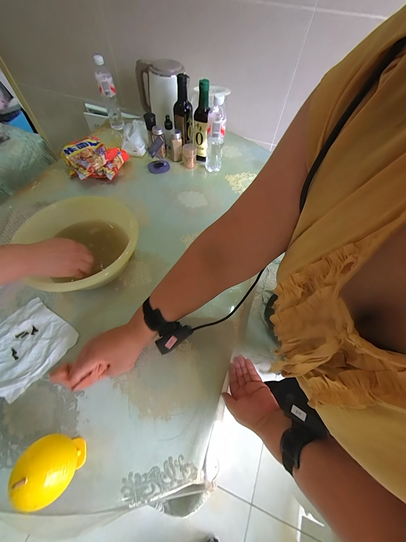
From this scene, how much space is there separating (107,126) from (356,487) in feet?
4.41

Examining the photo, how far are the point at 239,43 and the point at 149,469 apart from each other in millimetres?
1309

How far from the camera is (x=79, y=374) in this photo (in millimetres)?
405

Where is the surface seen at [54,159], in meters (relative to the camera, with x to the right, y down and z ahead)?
(-1.276, -0.955, 1.761)

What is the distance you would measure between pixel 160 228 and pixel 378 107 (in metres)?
0.59

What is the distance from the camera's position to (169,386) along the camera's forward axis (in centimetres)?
43.6

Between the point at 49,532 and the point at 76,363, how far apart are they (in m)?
0.26

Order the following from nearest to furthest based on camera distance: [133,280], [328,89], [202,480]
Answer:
[328,89], [202,480], [133,280]

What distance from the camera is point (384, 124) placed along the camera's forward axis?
139 millimetres

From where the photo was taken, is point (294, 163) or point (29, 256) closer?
point (294, 163)

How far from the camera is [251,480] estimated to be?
960 millimetres

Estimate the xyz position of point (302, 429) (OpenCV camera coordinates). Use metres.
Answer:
(0.161, 0.255, 0.331)

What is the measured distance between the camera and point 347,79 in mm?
156

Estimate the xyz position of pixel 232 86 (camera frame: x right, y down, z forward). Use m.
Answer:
(0.127, -0.784, 0.874)

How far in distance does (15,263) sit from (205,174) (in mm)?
711

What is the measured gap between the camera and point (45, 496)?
280 mm

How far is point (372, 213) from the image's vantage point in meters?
0.15

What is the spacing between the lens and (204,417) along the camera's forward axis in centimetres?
41.0

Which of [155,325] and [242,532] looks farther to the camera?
[242,532]

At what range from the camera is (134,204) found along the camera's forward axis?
703 mm

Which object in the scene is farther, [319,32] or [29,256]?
[319,32]

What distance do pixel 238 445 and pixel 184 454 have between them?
0.92 metres

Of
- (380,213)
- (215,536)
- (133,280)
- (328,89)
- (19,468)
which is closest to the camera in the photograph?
(380,213)
